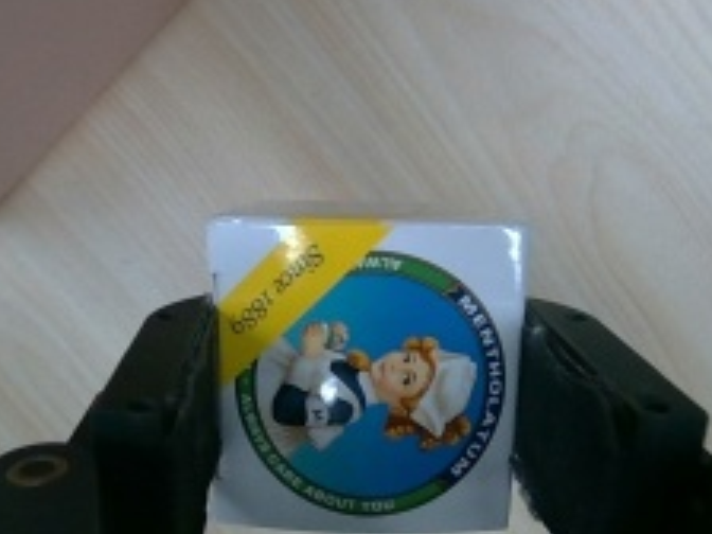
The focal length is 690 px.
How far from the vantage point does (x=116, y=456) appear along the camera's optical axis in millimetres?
66

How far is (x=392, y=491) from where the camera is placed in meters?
0.084

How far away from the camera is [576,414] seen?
2.97 inches

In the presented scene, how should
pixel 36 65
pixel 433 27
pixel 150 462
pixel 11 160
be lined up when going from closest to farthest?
pixel 150 462 → pixel 36 65 → pixel 11 160 → pixel 433 27

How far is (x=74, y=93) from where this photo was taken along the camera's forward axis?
20.1 centimetres

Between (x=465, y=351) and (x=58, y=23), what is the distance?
0.128 meters

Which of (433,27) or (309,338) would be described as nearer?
(309,338)

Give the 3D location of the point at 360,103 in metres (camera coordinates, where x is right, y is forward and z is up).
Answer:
(0.001, 0.226, 0.052)

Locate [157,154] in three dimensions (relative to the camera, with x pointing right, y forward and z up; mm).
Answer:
(-66, 226, 37)

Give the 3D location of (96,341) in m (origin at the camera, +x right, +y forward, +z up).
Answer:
(-0.090, 0.234, -0.026)

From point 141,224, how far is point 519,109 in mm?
129

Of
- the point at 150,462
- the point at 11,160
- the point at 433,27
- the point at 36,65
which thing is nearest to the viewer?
the point at 150,462

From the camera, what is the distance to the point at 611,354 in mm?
80

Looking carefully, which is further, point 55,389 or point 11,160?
point 55,389

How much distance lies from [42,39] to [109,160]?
73 mm

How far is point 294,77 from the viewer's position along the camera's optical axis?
0.224 meters

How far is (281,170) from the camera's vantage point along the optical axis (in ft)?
0.748

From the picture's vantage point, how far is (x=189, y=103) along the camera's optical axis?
22.4cm

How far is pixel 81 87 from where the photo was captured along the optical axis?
0.661 ft

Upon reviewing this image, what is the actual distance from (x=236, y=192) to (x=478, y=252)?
15.7 centimetres

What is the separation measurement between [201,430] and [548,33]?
0.192 meters

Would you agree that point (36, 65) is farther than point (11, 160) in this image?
No

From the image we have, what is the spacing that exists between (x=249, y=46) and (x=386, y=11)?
44 millimetres
